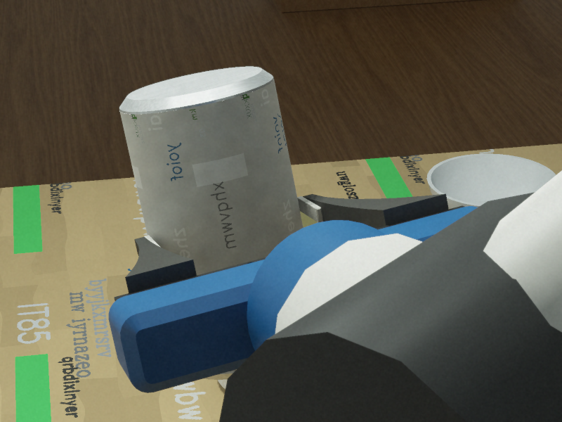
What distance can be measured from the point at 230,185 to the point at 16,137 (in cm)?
236.3

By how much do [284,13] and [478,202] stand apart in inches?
97.77

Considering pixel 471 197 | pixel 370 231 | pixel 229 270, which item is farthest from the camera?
pixel 471 197

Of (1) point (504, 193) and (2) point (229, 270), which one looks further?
(1) point (504, 193)

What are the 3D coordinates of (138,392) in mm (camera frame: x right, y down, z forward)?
(-89, 112, 926)

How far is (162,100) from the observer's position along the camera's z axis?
1.970 ft

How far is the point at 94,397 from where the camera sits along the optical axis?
92.2cm

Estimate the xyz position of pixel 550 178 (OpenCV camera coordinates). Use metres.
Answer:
(0.205, -0.025, 1.135)

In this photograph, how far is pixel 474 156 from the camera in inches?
46.01

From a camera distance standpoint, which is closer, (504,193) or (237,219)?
(237,219)

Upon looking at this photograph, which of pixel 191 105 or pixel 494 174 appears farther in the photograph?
pixel 494 174

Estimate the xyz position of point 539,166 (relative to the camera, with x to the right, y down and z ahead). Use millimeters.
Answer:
(199, -34, 1149)

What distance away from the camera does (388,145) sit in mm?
2849

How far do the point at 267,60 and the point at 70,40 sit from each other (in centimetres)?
48.0

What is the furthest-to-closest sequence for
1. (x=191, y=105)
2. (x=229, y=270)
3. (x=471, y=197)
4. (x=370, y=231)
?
(x=471, y=197) → (x=191, y=105) → (x=229, y=270) → (x=370, y=231)

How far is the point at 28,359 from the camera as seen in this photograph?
37.94 inches

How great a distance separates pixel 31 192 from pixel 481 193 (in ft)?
1.175

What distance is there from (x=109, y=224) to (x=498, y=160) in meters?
0.306

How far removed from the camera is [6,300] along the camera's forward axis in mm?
1035

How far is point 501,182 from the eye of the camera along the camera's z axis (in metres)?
1.167

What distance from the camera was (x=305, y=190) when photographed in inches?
47.04

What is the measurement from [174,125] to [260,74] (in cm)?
4.5

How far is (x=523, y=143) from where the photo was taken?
2.853 meters
